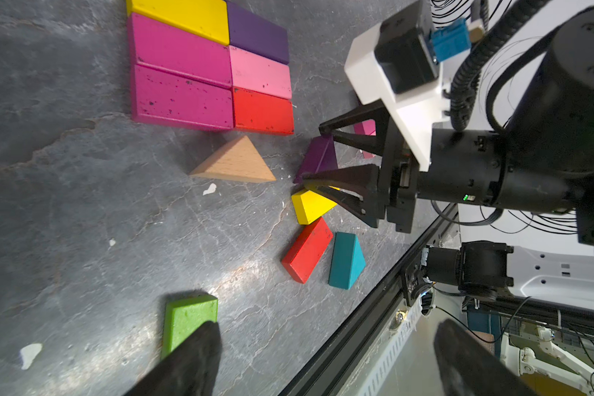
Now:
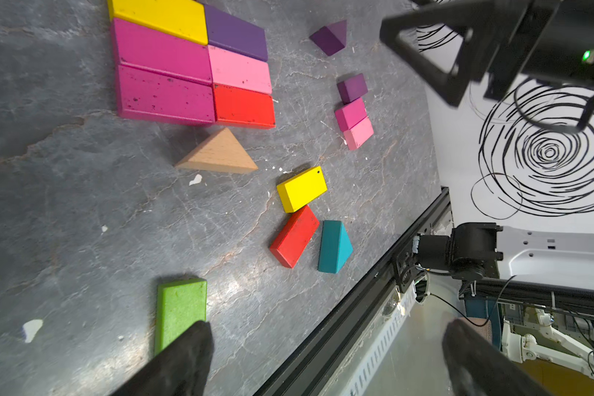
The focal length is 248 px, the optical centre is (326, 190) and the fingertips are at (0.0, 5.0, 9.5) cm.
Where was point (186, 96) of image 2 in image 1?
[205, 100]
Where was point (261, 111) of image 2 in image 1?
[280, 118]
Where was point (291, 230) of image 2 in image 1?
[305, 243]
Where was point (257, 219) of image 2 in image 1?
[270, 231]
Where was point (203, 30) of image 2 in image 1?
[225, 29]
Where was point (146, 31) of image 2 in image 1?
[165, 28]
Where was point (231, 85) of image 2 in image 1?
[251, 89]
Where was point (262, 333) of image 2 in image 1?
[270, 352]
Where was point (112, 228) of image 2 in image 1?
[121, 242]
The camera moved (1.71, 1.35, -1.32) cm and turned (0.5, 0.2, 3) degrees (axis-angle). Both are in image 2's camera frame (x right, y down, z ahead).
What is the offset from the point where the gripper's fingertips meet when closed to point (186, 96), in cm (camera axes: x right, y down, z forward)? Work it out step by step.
In image 1: (205, 100)
Lens distortion: small
With the camera's turn undone = (205, 100) rotated by (-0.5, -0.2, -3) degrees = (200, 109)
Disparity in x = 200 − 186 = 14 px
Pixels from centre = 200 − 326 = -126 px
Depth = (focal length × move right − pixels from centre × move ahead) / disparity = (248 × 1.71 − (-126) × (-1.32)) / 14 = (424.08 − 166.32) / 14 = 257.76 / 14 = 18.4 cm
Right of the camera ≈ -10.4 cm
Down from the camera ≈ -6.6 cm
Offset = (right, down, depth) − fingertips = (-10.4, -6.6, 18.4) − (0.0, 5.0, 9.5) = (-10.4, -11.6, 8.9) cm
Is that point where the fingertips would close? no
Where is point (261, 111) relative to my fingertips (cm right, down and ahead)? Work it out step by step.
In image 1: (280, 118)
Lens distortion: small
With the camera's turn undone = (280, 118) rotated by (-0.5, -0.2, -3) degrees = (276, 123)
Disparity in x = 276 − 261 = 15 px
Pixels from centre = 276 − 326 = -50 px
Depth = (focal length × move right − pixels from centre × move ahead) / disparity = (248 × 1.71 − (-50) × (-1.32)) / 15 = (424.08 − 66) / 15 = 358.08 / 15 = 23.9 cm
Right of the camera ≈ -6.2 cm
Down from the camera ≈ -7.1 cm
Offset = (right, down, depth) − fingertips = (-6.2, -7.1, 23.9) − (0.0, 5.0, 9.5) = (-6.2, -12.1, 14.4) cm
Is that point where the fingertips would close? no
